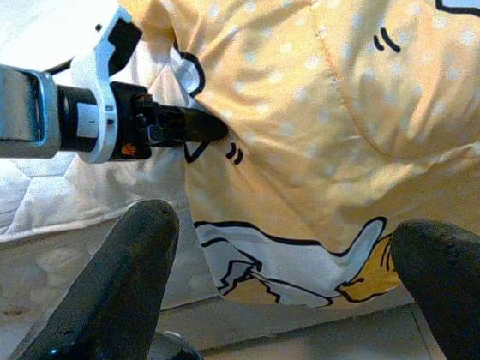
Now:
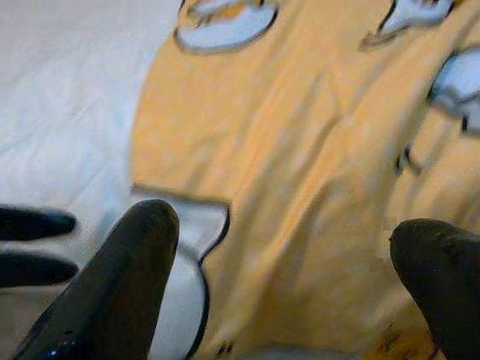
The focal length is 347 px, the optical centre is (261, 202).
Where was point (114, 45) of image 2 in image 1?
out of view
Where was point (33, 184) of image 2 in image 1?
hidden
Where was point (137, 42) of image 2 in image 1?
out of view
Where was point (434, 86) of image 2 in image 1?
out of view
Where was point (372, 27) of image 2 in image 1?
out of view
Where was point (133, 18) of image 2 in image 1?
out of view
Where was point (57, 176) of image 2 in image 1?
hidden
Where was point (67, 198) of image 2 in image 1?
hidden
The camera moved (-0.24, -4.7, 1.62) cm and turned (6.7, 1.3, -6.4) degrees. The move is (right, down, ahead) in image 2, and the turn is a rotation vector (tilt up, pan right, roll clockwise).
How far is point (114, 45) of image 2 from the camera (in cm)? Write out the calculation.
Match in image 1: out of view, so can't triangulate
Depth ≈ 55.4 cm
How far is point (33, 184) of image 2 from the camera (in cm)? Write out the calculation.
Match in image 1: hidden, so can't triangulate
Depth ≈ 35.7 cm
